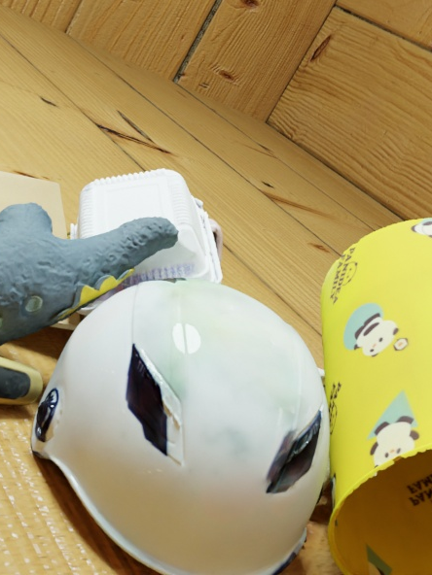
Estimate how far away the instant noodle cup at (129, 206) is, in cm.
83.2
